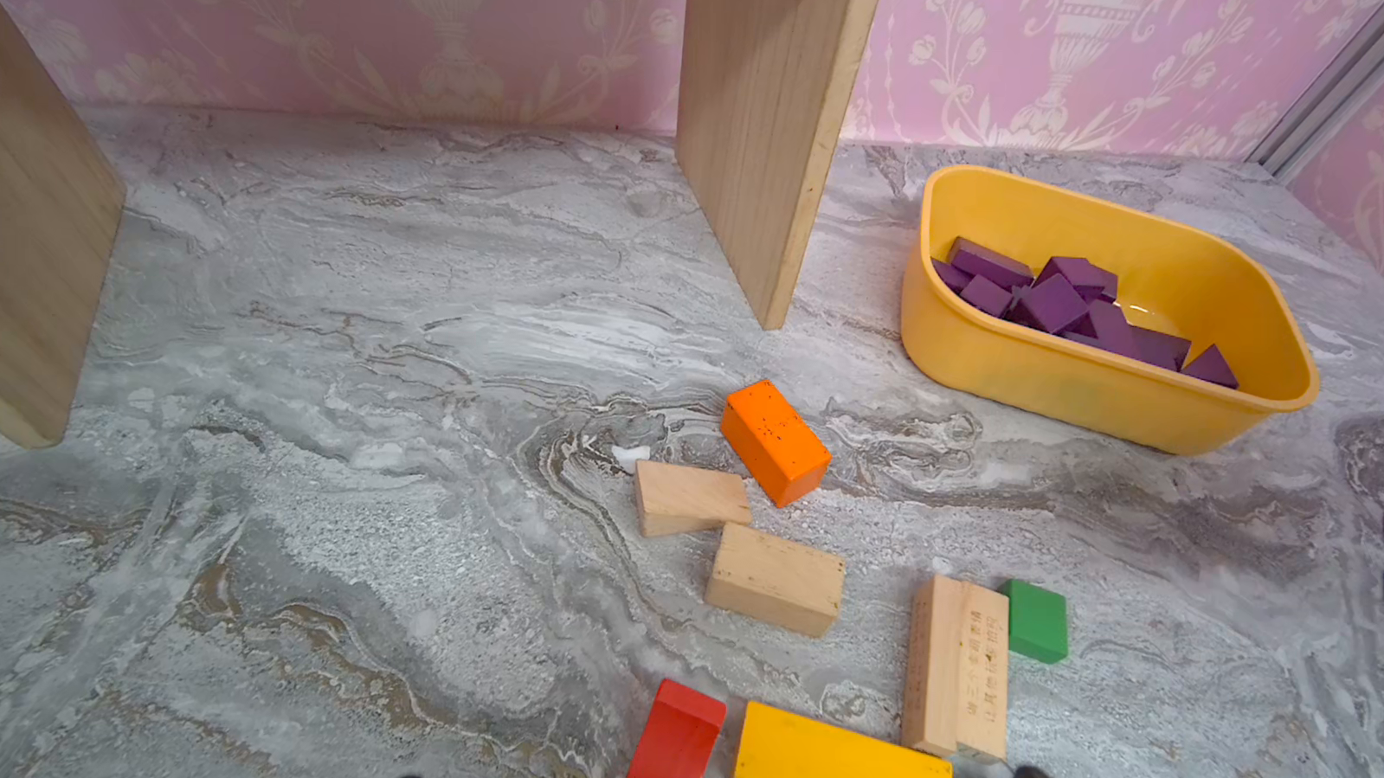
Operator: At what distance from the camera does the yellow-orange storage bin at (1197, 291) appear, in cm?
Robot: around 43.1 cm
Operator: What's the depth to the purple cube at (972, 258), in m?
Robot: around 0.433 m
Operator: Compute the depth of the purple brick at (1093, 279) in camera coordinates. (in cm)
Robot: around 39.6 cm
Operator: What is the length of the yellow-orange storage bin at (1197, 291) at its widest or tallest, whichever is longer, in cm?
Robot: around 24.9 cm
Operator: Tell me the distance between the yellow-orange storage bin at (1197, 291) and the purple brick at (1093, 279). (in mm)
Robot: around 106 mm
